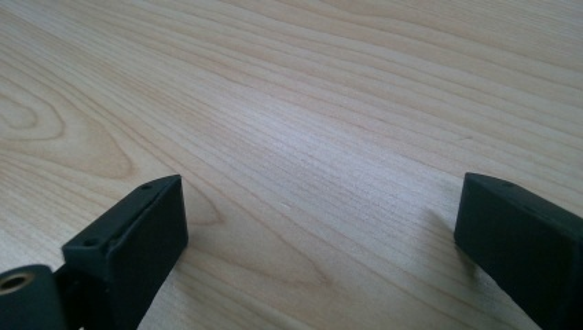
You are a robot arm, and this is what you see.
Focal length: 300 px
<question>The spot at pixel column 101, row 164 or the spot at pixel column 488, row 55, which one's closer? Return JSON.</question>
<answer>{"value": "spot at pixel column 101, row 164"}</answer>
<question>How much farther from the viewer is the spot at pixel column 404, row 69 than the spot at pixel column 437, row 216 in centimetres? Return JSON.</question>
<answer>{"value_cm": 2.9}</answer>
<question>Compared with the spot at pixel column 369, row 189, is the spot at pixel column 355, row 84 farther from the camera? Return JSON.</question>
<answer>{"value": true}</answer>
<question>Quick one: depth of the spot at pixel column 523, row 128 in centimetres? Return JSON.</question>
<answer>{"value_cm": 12.1}</answer>
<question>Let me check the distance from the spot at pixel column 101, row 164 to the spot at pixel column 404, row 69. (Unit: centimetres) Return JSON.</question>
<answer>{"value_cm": 13.4}</answer>
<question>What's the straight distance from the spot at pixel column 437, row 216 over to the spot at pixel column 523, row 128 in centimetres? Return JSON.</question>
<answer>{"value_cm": 5.6}</answer>
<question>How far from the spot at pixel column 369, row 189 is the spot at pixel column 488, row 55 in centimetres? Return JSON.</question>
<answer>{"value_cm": 9.2}</answer>
